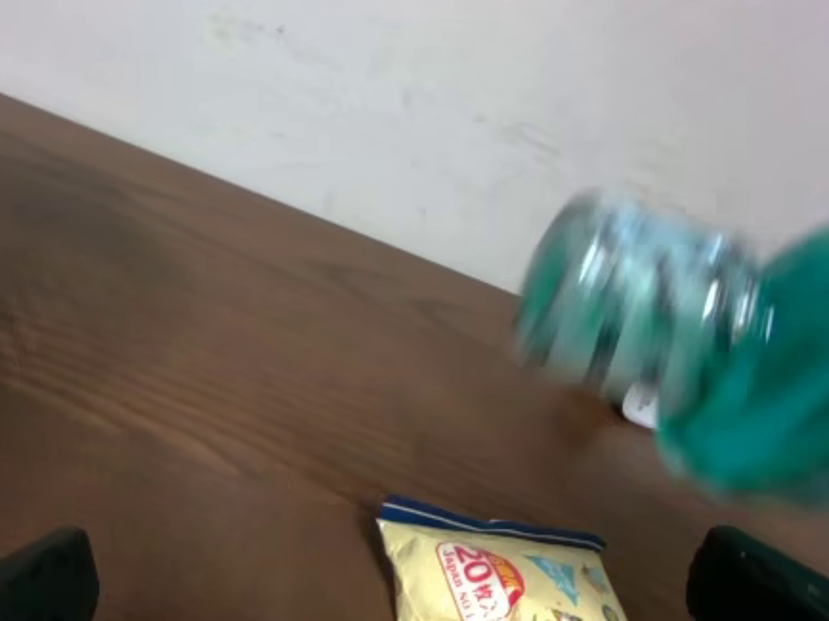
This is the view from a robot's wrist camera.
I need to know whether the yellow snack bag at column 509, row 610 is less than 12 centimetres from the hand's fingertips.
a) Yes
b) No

b

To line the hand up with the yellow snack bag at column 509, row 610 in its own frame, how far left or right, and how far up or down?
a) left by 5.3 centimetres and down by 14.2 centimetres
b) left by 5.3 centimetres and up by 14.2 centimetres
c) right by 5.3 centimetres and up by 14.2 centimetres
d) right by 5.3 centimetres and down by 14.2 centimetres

d

